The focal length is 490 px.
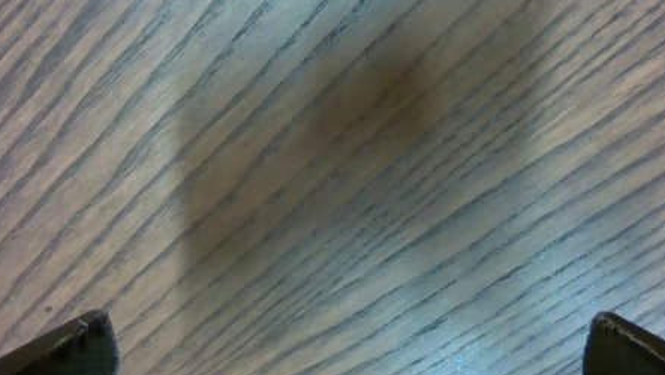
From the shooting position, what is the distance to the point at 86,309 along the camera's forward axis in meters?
0.173

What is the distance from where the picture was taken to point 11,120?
15.4 cm

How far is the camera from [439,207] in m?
0.153

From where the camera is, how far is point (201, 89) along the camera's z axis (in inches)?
5.76

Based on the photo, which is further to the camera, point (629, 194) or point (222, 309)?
point (222, 309)

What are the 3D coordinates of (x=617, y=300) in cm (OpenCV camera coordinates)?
(9.4, 3.7, 15.8)

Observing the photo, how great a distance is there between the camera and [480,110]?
0.466ft

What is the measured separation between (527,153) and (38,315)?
0.174 meters

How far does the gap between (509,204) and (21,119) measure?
6.11 inches

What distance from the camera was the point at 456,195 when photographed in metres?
0.151

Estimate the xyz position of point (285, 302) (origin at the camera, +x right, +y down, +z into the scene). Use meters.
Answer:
(-0.016, 0.038, 0.167)

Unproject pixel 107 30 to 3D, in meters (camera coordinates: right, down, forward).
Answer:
(-0.067, -0.046, 0.143)

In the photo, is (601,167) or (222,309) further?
(222,309)

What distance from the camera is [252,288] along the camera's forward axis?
166mm

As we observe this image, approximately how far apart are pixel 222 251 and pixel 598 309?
0.413ft

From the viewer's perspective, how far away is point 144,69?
0.478ft

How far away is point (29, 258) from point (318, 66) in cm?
11.8

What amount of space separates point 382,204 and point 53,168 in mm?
106

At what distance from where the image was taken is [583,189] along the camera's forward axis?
0.147 m

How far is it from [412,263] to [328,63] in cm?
6.9
